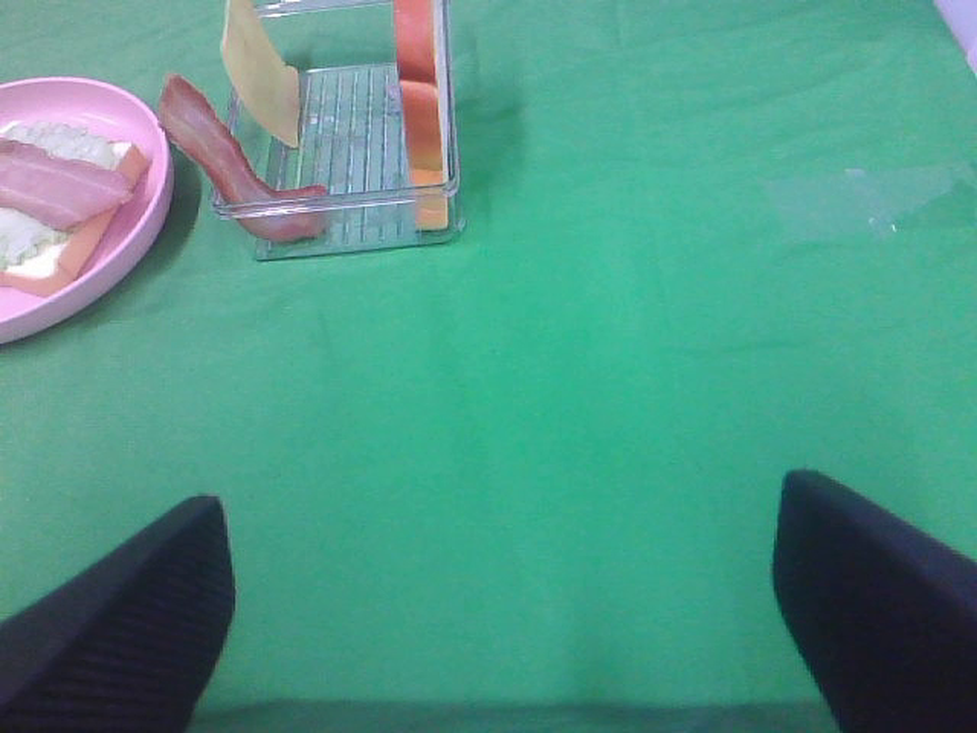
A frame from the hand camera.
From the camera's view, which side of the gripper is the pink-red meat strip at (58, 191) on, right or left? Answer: left
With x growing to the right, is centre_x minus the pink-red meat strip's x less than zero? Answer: no
